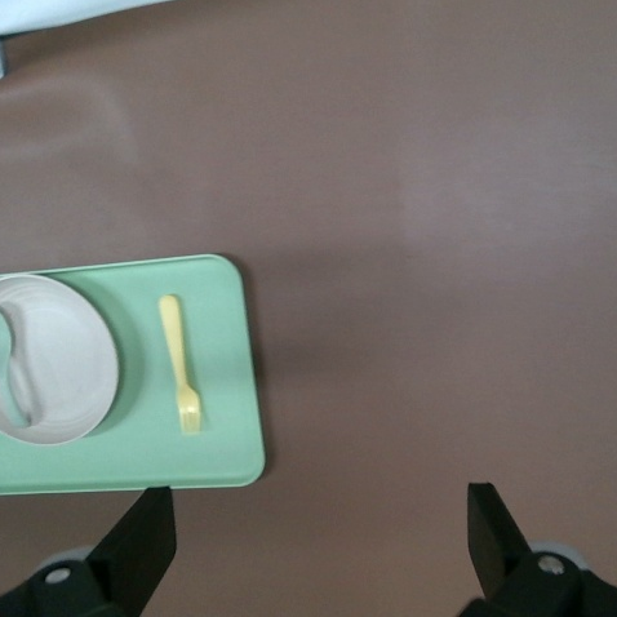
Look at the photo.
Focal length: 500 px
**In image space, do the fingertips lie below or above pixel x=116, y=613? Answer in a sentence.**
The fingertips appear above pixel x=116, y=613 in the image.

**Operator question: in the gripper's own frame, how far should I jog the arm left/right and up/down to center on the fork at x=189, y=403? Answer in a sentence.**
Move the gripper 0.172 m to the left and 0.092 m down.

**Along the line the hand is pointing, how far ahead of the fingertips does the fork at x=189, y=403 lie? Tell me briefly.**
The fork at x=189, y=403: 0.392 m.

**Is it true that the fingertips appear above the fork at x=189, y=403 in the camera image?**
No.

